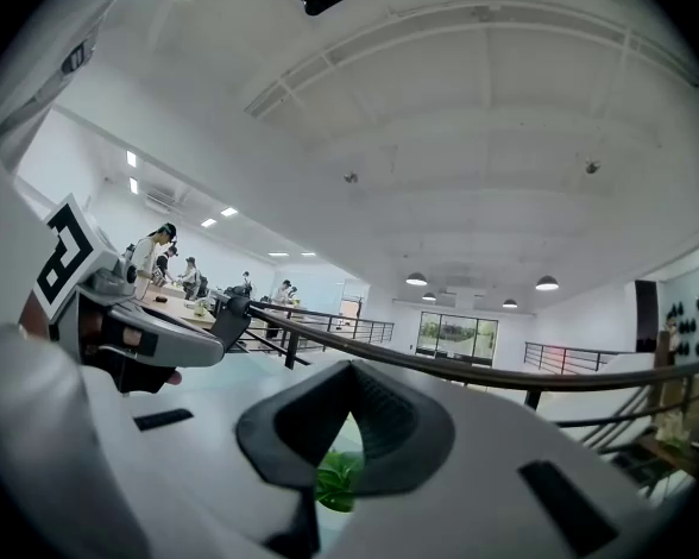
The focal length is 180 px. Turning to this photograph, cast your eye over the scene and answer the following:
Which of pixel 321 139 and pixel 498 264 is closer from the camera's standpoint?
pixel 321 139

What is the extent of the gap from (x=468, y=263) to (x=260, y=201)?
593.9cm

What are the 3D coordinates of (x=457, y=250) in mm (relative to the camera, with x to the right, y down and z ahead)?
(3218, -863, 4867)

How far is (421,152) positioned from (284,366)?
3199 mm

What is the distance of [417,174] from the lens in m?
2.78

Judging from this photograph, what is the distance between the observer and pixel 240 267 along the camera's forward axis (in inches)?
265.29

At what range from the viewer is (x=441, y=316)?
6.58m

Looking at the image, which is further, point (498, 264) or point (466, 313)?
point (466, 313)

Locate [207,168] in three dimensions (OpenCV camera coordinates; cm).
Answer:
(-173.3, -134.2, 163.5)

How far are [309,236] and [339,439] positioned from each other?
3296 mm

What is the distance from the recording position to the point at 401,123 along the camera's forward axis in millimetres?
1876

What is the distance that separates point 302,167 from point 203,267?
6067 mm

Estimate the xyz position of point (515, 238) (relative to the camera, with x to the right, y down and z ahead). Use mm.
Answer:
(4060, -986, 3403)

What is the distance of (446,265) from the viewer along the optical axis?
18.960 ft

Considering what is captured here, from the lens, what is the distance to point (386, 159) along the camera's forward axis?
2.63 m

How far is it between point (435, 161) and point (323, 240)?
2557 mm

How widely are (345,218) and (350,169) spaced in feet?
3.89

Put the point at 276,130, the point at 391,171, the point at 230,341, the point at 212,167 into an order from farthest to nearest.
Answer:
the point at 391,171 > the point at 276,130 > the point at 212,167 > the point at 230,341

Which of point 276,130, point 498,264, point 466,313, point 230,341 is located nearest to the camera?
point 230,341

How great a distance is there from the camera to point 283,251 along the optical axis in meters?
6.25

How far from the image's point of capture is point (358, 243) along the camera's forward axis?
4.67 metres

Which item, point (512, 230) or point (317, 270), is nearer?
point (512, 230)

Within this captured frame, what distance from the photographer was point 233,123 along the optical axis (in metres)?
1.65
